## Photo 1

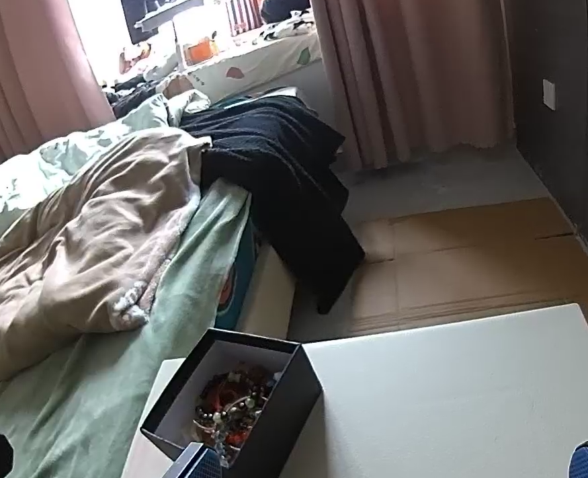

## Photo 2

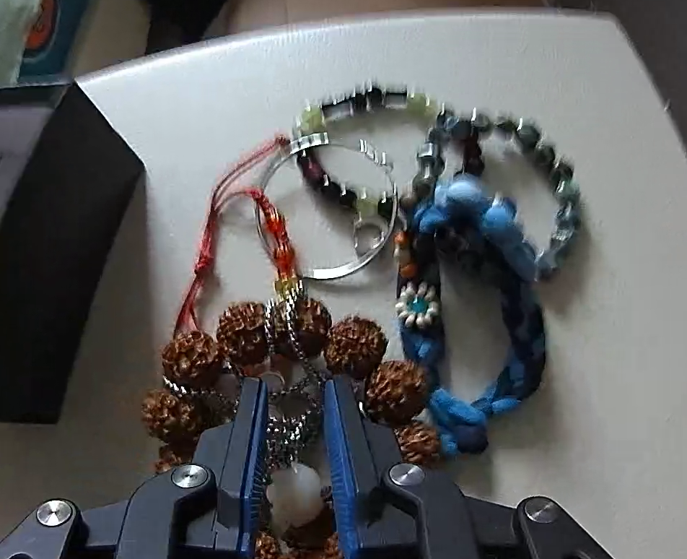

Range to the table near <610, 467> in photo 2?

Roughly 0.12 meters from the viewpoint.

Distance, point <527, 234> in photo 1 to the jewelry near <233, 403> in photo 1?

Estimated: 1.09 meters.

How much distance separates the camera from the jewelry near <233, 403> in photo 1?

Somewhere near 0.33 meters.

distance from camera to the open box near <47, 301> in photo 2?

I'd say 0.13 meters.

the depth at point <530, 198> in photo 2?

That's 0.15 meters.

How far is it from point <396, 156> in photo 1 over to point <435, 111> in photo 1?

Best guess: 0.25 meters.

